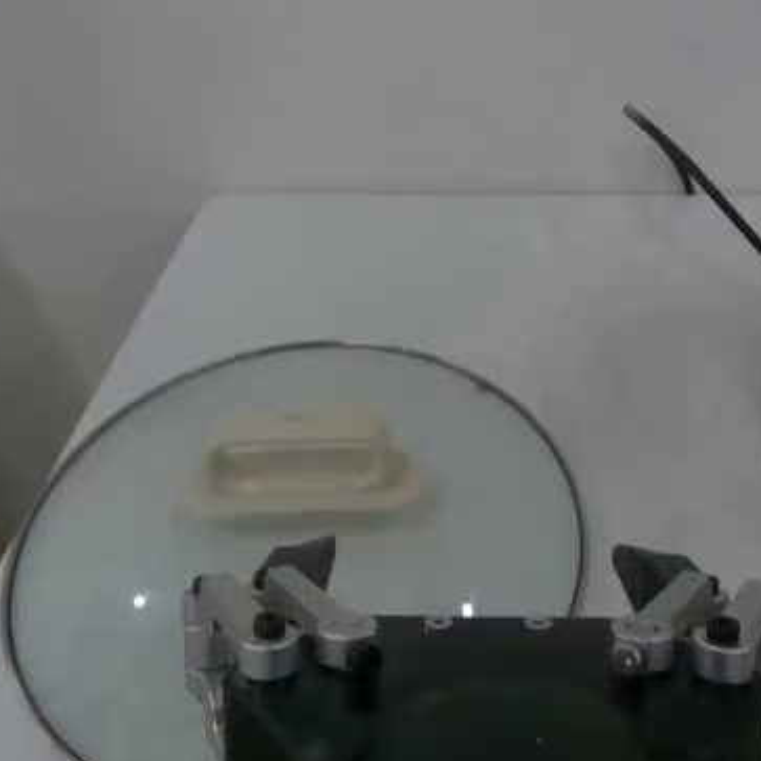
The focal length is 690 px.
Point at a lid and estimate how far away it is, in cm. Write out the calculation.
Pixel: (126, 533)
Opposite edges: (7, 651), (535, 426)
Span in the image = sqrt((535 - 7)^2 + (651 - 426)^2) = 574 px
Physical span ≈ 28.5 cm
Distance from the camera = focal length * physical span / span in the image = 690 * 28.5 / 574 = 34.3 cm
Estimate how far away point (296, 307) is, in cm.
50.5
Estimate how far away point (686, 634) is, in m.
0.152
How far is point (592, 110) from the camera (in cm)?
59.6
